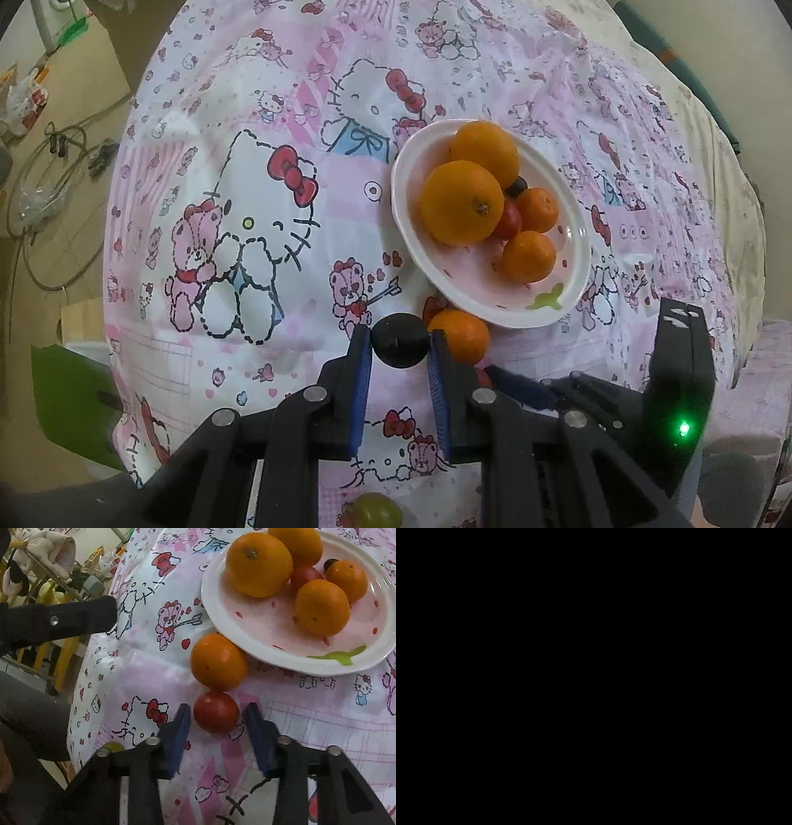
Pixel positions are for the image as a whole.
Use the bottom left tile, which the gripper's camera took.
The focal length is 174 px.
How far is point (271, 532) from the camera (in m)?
0.13
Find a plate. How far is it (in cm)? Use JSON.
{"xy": [296, 660], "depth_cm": 10.3}
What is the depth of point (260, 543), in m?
0.11
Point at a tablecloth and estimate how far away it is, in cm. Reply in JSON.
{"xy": [324, 730], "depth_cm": 9.7}
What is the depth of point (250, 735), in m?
0.10
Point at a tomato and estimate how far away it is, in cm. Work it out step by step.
Position in the image: (216, 712)
Edge pixels: (193, 707), (238, 717)
Span in pixels = √((238 - 193)² + (717 - 707)²) = 46 px
Real span ≈ 3.2 cm
Depth = focal length · real span / span in pixels = 174 · 3.2 / 46 = 12.1 cm
